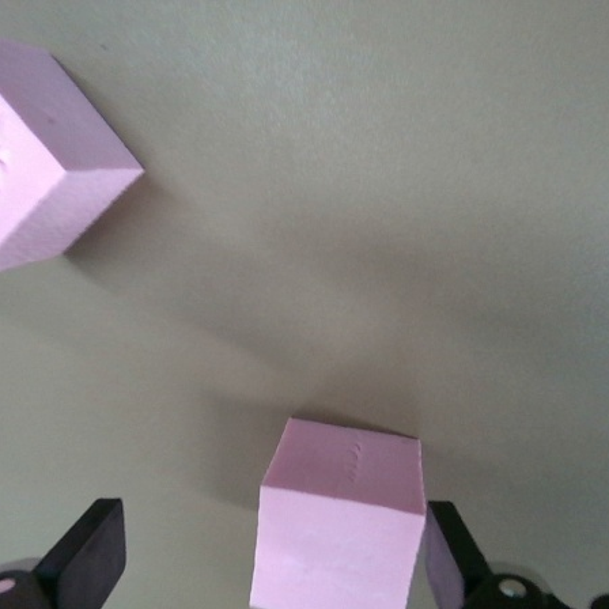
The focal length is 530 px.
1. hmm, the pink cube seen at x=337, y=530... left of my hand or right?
Right, no doubt.
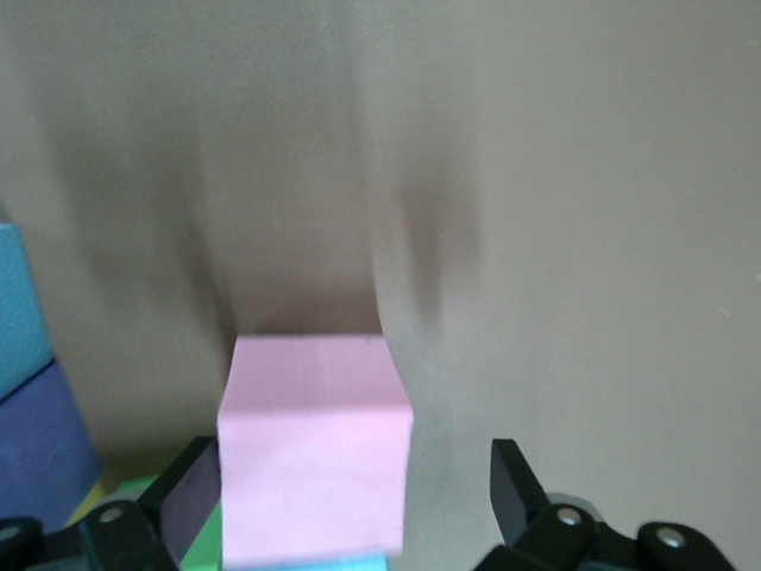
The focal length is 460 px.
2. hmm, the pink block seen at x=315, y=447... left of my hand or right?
Left, no doubt.
